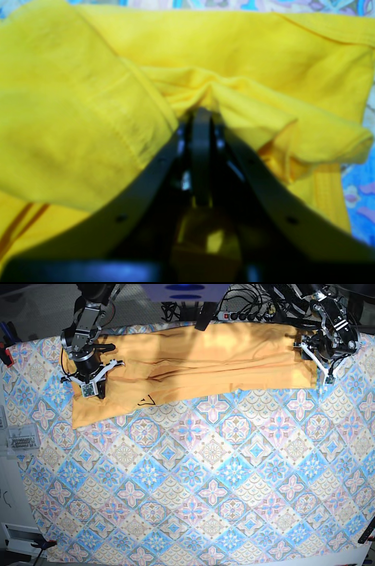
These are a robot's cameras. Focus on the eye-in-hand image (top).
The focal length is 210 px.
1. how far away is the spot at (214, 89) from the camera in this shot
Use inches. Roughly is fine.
around 5 inches
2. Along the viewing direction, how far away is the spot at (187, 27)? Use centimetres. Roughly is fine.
around 13 centimetres
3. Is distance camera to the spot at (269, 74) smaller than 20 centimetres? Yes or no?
yes
